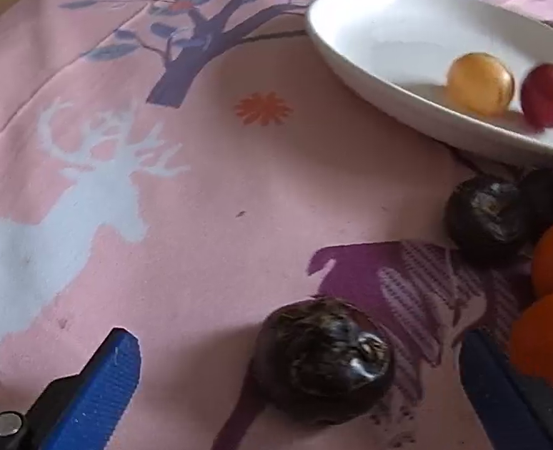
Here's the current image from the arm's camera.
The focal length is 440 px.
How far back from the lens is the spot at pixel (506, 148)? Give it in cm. approx. 18.4 cm
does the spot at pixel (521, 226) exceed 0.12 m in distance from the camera yes
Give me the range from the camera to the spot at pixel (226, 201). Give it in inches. approx. 7.8 in
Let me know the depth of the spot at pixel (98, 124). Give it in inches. approx. 9.2 in
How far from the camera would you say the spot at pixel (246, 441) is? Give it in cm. approx. 12.7 cm
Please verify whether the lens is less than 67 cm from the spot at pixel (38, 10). yes
